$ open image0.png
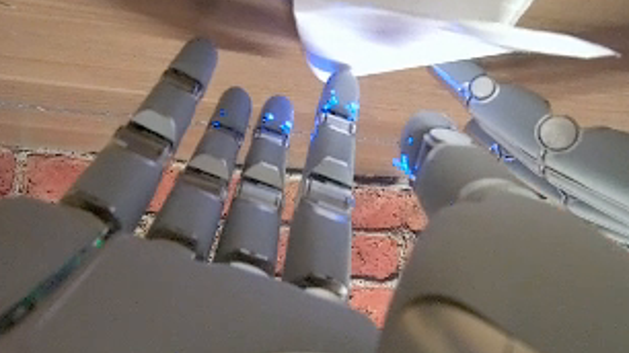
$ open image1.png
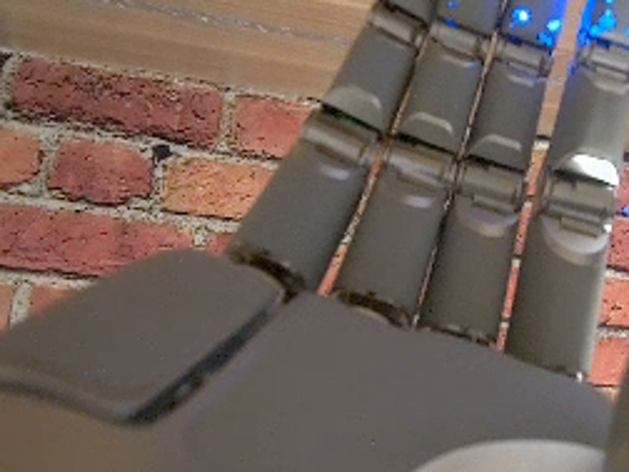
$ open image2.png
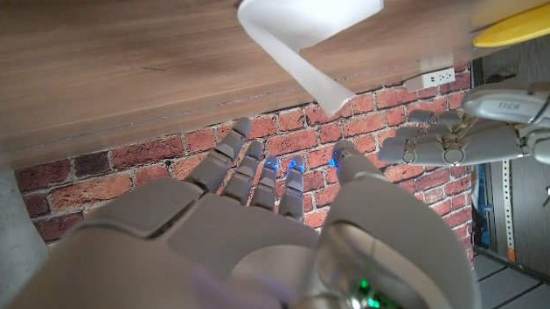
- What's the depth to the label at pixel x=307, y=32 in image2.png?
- Relative to the camera, the label at pixel x=307, y=32 in image2.png sits at a depth of 6.9 in.
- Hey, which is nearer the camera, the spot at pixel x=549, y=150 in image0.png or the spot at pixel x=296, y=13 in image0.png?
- When the spot at pixel x=549, y=150 in image0.png and the spot at pixel x=296, y=13 in image0.png are compared by distance to the camera, the closer is the spot at pixel x=296, y=13 in image0.png.
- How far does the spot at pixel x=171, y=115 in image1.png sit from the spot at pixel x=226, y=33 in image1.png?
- The spot at pixel x=226, y=33 in image1.png and the spot at pixel x=171, y=115 in image1.png are 9.5 in apart.
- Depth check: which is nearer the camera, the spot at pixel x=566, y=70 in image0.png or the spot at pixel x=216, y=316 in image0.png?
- Comparing the spot at pixel x=566, y=70 in image0.png with the spot at pixel x=216, y=316 in image0.png, the nearer to the camera is the spot at pixel x=216, y=316 in image0.png.
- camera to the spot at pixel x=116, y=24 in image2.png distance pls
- The z-distance from the camera to the spot at pixel x=116, y=24 in image2.png is 4.4 in.
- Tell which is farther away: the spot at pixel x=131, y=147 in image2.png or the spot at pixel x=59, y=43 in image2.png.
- Between the spot at pixel x=59, y=43 in image2.png and the spot at pixel x=131, y=147 in image2.png, the one that lies farther from the camera is the spot at pixel x=131, y=147 in image2.png.
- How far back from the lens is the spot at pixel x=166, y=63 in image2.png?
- The spot at pixel x=166, y=63 in image2.png sits 6.6 in from the camera.
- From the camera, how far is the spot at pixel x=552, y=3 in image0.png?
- The spot at pixel x=552, y=3 in image0.png lies at roughly 6.0 in from the camera.
